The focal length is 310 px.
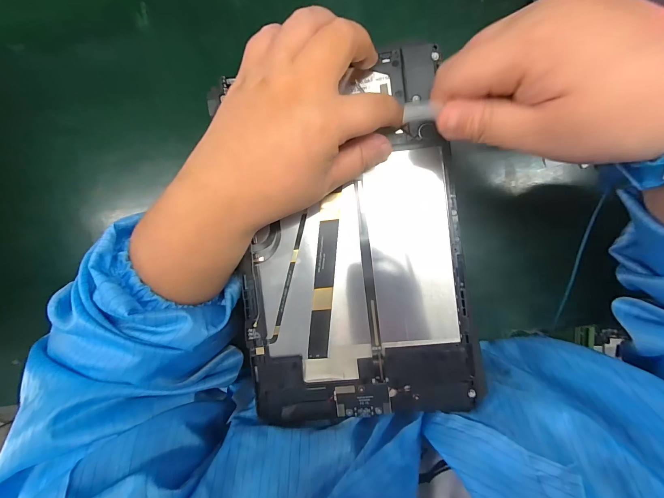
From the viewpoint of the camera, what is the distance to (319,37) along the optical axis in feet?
0.52

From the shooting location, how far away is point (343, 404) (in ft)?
0.69

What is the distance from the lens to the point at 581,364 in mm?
218

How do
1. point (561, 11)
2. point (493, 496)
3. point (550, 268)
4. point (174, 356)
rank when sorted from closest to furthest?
point (561, 11) < point (493, 496) < point (174, 356) < point (550, 268)

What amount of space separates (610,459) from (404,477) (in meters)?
0.11

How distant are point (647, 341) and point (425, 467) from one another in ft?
0.56

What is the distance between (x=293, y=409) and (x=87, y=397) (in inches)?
4.78

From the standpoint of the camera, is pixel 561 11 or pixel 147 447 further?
pixel 147 447

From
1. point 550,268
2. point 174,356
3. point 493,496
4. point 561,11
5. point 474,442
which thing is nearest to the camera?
point 561,11

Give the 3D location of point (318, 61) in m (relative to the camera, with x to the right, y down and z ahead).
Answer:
(-0.007, -0.094, 0.156)

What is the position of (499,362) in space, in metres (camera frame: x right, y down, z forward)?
(0.134, 0.091, 0.250)

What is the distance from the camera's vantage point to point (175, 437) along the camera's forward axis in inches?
7.77

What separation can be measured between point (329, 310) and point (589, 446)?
0.16 meters

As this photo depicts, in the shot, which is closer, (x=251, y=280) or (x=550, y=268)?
(x=251, y=280)

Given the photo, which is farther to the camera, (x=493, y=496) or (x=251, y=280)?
(x=251, y=280)

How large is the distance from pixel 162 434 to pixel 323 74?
0.23 m

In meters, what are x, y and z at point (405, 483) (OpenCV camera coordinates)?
(0.040, 0.129, 0.172)

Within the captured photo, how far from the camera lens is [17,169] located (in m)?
0.63

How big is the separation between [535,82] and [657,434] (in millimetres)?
201

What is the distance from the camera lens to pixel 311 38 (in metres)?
0.16

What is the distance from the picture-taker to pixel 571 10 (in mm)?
118

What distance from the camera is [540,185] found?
27.1 centimetres

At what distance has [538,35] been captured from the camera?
119 mm
